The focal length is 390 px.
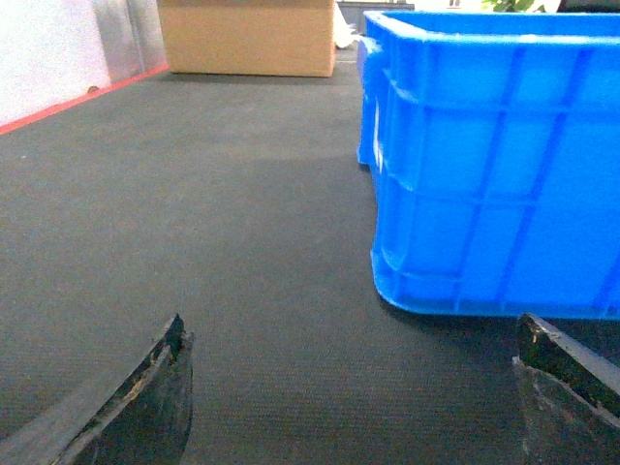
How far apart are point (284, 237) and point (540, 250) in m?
0.204

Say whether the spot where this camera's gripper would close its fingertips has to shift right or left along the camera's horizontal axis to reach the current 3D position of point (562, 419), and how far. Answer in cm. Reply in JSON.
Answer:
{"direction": "right", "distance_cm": 4.3}

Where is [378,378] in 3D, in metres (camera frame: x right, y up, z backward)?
(0.035, -0.082, -0.232)

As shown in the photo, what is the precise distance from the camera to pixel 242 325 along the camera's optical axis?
26.3cm

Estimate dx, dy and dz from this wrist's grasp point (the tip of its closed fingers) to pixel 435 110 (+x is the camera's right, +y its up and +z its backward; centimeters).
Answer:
(4.9, 8.8, -9.5)

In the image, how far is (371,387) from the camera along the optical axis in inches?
8.97

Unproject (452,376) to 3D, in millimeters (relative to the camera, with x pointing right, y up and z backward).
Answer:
(79, -81, -232)

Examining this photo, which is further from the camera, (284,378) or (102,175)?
(102,175)

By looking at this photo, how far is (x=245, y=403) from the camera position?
8.73 inches

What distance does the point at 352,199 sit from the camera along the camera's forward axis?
42.2 centimetres

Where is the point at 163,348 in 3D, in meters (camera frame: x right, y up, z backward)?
(-0.035, -0.024, -0.086)

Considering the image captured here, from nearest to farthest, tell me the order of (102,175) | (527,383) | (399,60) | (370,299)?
(527,383)
(399,60)
(370,299)
(102,175)

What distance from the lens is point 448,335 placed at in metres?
0.255

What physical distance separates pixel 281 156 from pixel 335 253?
0.248 meters

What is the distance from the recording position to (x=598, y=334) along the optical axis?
0.822 ft

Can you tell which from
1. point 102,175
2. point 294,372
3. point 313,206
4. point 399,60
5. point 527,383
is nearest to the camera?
point 527,383

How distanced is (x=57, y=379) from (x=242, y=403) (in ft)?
0.373

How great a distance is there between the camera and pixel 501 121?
19.4 cm

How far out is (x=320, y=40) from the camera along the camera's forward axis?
100.8 cm

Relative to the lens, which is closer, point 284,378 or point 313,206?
point 284,378

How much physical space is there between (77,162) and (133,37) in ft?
2.418

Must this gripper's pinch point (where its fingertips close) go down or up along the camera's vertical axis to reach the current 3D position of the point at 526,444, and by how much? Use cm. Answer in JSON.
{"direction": "down", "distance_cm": 2.6}

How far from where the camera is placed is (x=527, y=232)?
226mm

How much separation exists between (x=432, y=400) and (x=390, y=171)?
0.135m

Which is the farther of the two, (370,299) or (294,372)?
(370,299)

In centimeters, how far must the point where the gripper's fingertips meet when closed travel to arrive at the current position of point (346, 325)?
16.7

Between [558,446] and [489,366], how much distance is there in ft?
0.531
